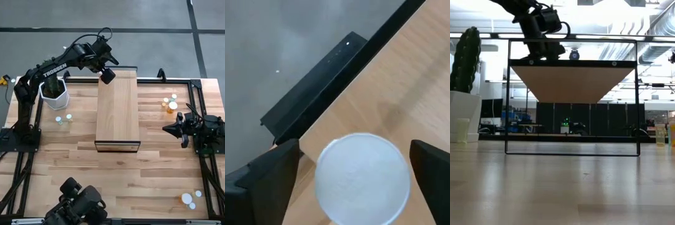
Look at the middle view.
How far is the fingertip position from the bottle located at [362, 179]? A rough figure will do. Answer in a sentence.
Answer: The separation between the fingertips and the bottle located at [362, 179] measures 2 centimeters.
